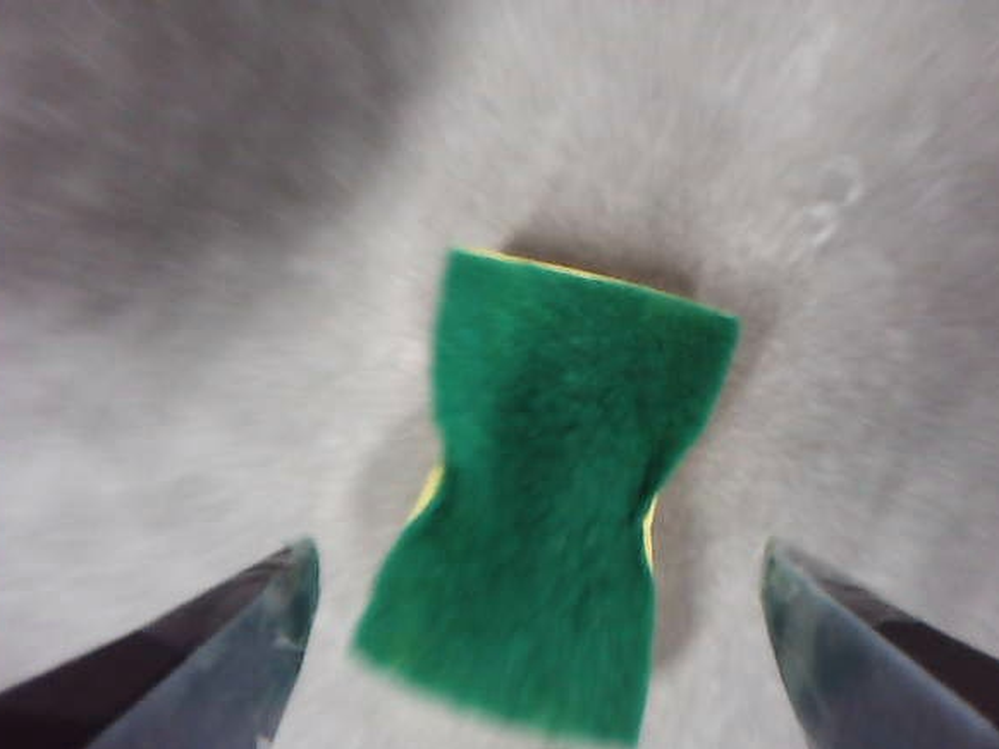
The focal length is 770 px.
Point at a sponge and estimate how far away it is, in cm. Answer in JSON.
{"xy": [580, 378], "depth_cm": 16.8}
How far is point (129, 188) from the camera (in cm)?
21.2
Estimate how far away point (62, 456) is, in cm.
21.5
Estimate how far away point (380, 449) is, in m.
0.208
